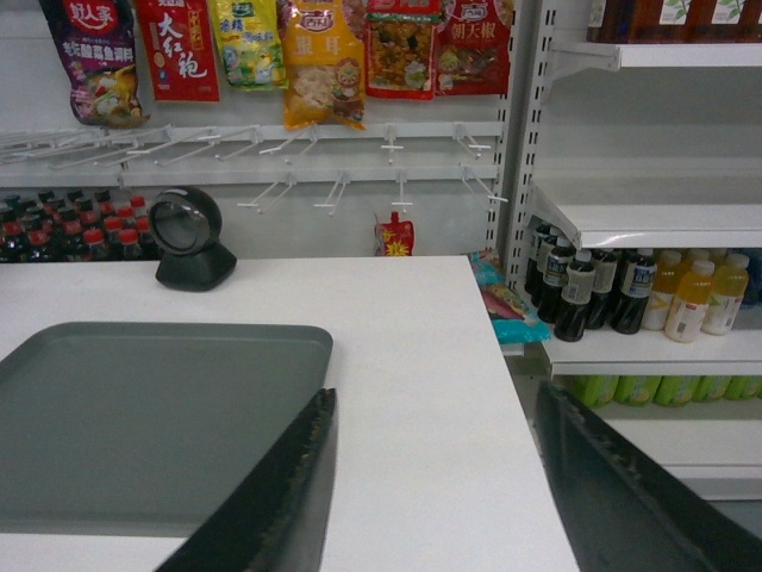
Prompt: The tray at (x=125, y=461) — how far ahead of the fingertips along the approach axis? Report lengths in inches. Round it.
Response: 8 inches

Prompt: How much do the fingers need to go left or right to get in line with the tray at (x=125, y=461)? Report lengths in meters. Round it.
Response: 0.24 meters to the left

